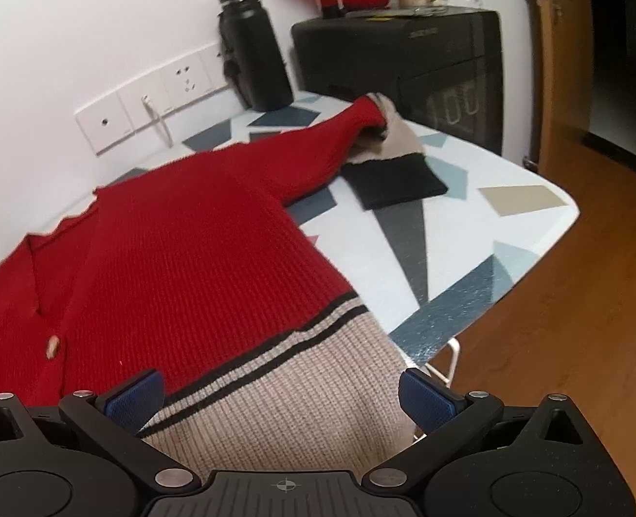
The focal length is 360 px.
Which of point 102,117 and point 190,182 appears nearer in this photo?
point 190,182

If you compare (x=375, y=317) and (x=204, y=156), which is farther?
(x=204, y=156)

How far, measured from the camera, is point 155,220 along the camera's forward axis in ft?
1.315

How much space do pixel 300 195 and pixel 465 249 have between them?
0.179 meters

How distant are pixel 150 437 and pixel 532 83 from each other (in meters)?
1.656

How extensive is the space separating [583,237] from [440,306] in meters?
1.389

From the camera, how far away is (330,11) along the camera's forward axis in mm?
564

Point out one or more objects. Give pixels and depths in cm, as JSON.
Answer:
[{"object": "table", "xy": [494, 238], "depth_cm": 29.0}]

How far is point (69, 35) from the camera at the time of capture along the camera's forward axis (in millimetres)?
426

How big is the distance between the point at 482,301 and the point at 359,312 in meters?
0.094

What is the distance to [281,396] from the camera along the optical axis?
0.690 ft

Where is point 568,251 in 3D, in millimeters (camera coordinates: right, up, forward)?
(970, 43, 1167)

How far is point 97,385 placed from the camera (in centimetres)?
23.7

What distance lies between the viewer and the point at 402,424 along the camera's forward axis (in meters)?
0.215

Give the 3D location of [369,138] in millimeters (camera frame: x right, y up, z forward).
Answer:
(60, 137, 397)

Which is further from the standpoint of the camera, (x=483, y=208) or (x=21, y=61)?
(x=21, y=61)

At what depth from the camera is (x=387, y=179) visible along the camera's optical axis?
373mm

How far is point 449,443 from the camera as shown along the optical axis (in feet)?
0.217
